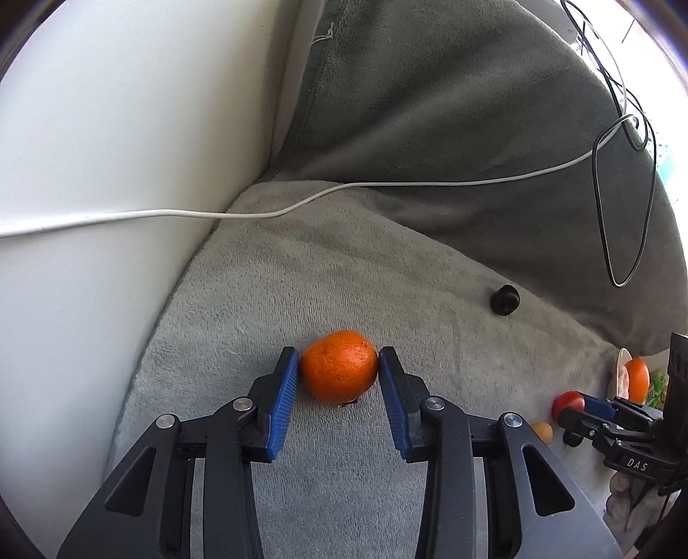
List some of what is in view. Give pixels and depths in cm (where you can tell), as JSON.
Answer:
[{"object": "white cable", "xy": [171, 213]}, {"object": "tangerine", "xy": [340, 372], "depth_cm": 10.8}, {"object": "back cushion", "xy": [451, 108], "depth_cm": 13.5}, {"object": "large tomato", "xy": [568, 404]}, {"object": "grey blanket", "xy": [344, 266], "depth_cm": 16.3}]

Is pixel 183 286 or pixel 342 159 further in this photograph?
pixel 342 159

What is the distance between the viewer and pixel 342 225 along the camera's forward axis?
174mm

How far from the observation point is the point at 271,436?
0.223 feet

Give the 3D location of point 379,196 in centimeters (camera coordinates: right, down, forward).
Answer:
(3.4, -7.3, 20.9)

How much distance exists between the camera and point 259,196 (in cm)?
16.9

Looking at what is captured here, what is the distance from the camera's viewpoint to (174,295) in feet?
0.41

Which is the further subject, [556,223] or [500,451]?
[556,223]

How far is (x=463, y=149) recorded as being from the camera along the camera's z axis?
16.3 centimetres

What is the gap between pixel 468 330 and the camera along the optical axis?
0.17m

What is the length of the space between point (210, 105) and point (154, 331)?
0.12 m

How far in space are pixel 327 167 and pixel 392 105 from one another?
76 millimetres

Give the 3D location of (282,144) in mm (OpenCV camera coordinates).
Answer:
(-48, -120, 200)

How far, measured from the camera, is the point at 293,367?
110 mm

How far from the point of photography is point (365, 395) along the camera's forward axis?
0.436 feet

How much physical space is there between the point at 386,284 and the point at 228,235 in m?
0.10

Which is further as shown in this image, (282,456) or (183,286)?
(183,286)

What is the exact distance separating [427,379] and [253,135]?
195mm
